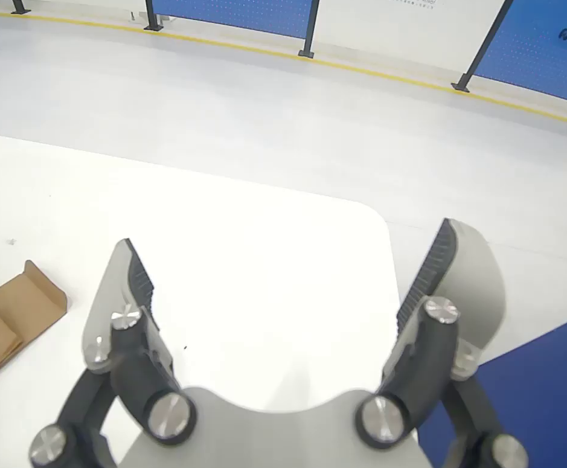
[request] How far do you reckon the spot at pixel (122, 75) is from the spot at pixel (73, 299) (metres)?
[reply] Best guess: 2.302 metres.
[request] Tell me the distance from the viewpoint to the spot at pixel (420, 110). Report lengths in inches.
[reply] That's 88.4 inches.
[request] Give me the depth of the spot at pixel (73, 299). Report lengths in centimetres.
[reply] Its depth is about 29.3 centimetres.
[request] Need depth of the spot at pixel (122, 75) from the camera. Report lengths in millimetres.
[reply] About 1976 millimetres from the camera.
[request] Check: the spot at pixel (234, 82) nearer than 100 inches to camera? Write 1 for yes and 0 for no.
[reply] 1
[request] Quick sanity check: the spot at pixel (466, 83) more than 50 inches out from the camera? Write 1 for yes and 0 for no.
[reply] 1
